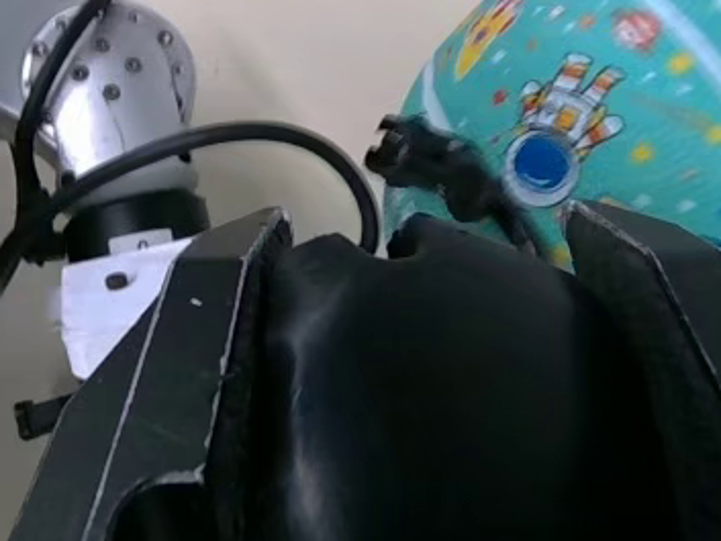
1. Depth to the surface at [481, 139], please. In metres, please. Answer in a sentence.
The surface at [481, 139] sits 0.227 m from the camera.
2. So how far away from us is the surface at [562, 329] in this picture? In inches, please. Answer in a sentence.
Along the camera's viewing axis, the surface at [562, 329] is 3.1 in out.
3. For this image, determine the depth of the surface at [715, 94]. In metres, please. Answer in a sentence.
The depth of the surface at [715, 94] is 0.203 m.
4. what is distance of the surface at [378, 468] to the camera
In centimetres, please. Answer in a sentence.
Relative to the camera, the surface at [378, 468] sits at a depth of 6.9 cm.
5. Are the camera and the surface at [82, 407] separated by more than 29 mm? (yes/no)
yes
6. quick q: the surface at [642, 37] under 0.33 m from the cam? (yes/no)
yes
